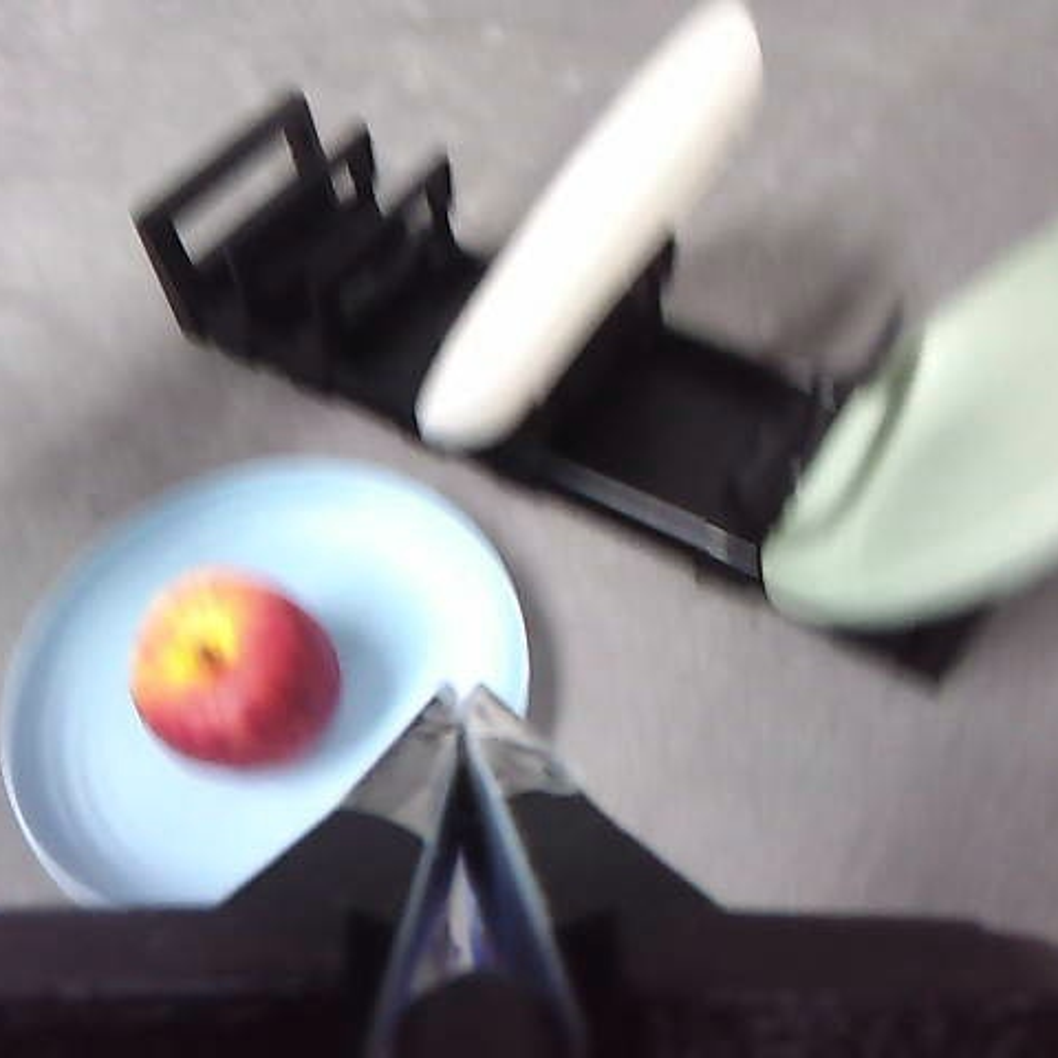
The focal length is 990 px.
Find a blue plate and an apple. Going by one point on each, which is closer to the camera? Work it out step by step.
Blue plate: at (128, 821), depth ~ 36.9 cm
Apple: at (236, 677), depth ~ 32.8 cm
Comparison: 32.8 < 36.9
Closer: apple
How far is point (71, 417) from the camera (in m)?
0.50
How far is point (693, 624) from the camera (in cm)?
40.7
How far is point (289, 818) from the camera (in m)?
0.37
